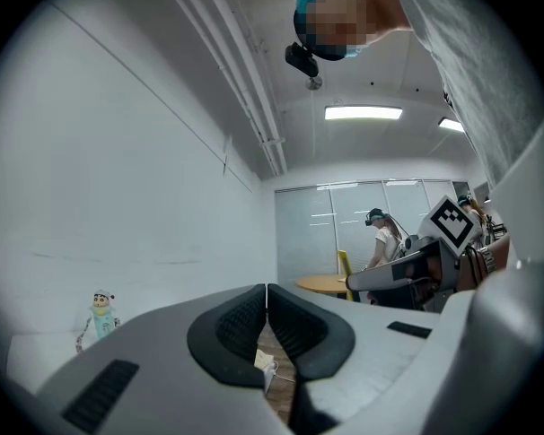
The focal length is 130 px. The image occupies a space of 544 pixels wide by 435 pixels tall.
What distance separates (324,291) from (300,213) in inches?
59.99

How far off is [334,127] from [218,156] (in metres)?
2.541

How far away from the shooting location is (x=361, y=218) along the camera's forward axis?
86.91 inches

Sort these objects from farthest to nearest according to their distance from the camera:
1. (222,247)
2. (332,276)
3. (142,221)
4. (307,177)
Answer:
(307,177) > (332,276) > (222,247) > (142,221)

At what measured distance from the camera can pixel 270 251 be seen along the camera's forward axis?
7.967 ft

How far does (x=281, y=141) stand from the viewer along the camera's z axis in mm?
1828

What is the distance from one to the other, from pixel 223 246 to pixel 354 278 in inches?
53.92

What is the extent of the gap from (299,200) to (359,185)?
1227 mm

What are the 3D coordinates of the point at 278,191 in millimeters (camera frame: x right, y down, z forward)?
(139, -535, 2744)

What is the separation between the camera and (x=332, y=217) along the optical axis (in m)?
2.352

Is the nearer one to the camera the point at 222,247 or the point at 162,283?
the point at 162,283

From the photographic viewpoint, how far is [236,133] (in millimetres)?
1884

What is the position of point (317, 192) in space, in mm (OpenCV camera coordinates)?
(876, -487, 2537)

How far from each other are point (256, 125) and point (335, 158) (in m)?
1.835

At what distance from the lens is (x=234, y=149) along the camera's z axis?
5.837ft

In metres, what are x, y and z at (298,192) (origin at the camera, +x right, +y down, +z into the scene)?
(0.525, -0.499, 2.637)

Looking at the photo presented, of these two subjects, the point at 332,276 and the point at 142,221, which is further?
the point at 332,276

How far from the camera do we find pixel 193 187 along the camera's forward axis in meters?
1.009

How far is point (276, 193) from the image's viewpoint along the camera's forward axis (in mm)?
2750

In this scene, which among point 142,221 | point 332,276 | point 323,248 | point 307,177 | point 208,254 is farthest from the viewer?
point 307,177

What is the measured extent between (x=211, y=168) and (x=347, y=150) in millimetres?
2764

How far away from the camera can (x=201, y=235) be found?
3.494ft
